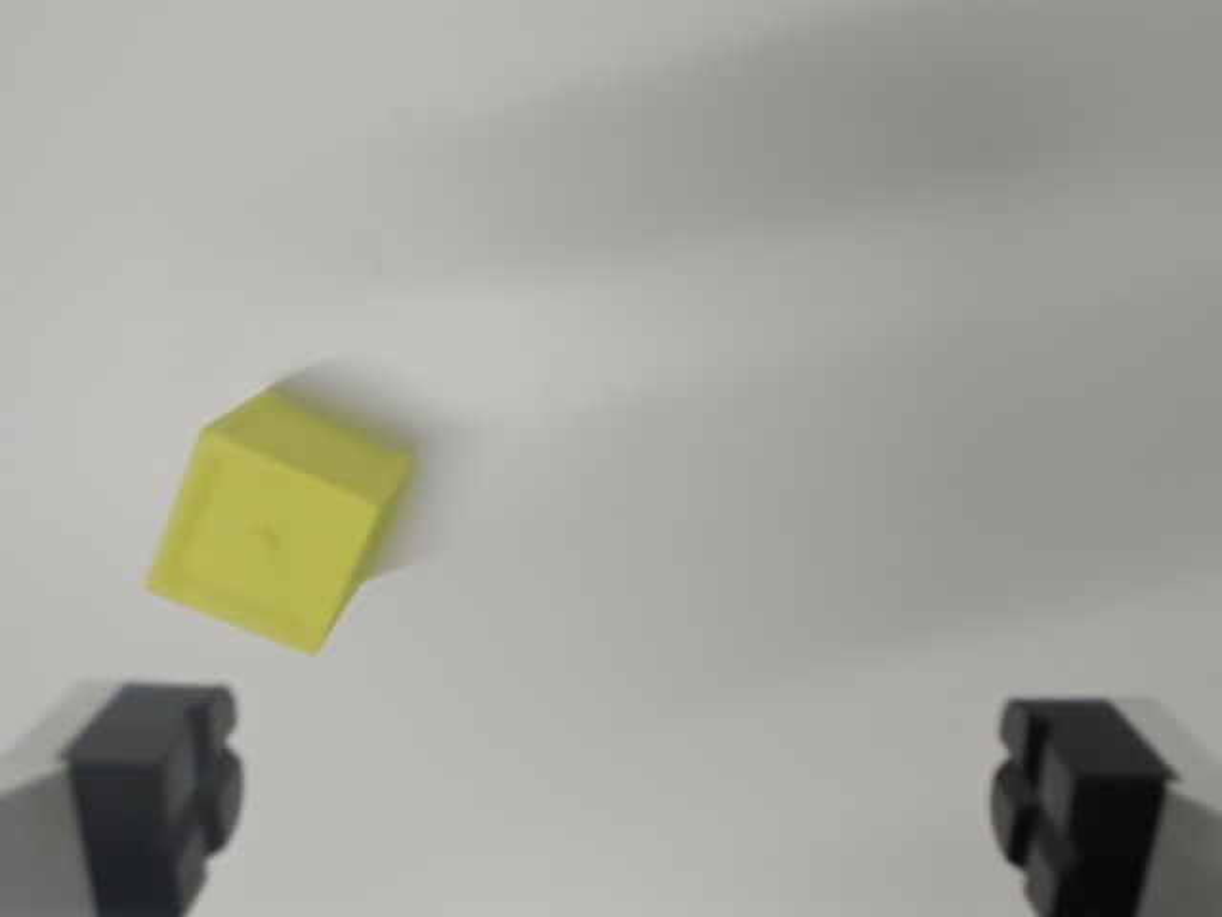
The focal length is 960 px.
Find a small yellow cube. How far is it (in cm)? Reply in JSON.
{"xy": [287, 505], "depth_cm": 28.0}
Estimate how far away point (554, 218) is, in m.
0.309
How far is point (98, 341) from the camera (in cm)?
31.9
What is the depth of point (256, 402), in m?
0.313
